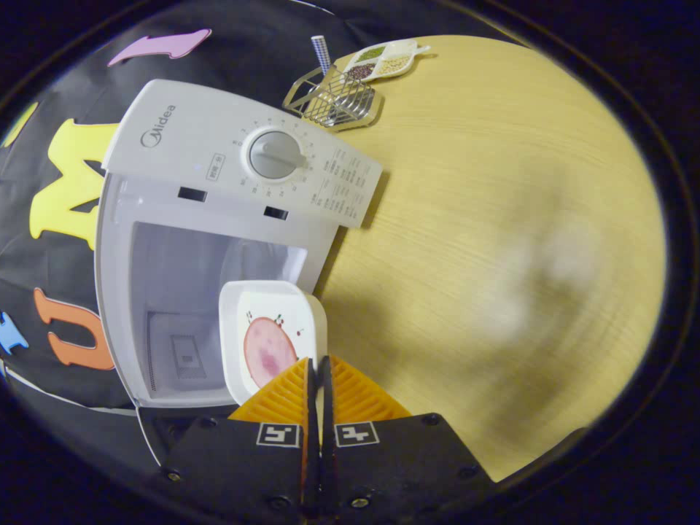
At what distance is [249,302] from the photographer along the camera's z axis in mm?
225

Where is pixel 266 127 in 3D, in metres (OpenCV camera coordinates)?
(-0.054, -0.109, 0.131)

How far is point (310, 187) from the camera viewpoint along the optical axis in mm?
176

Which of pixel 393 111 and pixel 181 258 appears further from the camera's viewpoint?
pixel 181 258

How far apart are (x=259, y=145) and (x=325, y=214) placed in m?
0.088

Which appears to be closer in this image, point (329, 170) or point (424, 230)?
point (329, 170)

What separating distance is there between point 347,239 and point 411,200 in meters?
0.093

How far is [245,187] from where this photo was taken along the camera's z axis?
0.142 metres

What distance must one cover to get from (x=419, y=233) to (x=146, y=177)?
22.3 cm

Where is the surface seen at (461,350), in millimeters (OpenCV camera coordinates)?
(95, 79, 164)

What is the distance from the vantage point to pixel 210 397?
24.2 centimetres

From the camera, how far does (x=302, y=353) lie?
0.534 feet

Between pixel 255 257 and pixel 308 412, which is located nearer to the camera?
pixel 308 412

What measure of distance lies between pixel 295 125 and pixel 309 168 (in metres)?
0.042

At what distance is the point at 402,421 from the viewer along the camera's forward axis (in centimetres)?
6.4

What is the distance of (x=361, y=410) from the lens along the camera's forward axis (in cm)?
8.0

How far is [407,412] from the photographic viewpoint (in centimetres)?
7.8
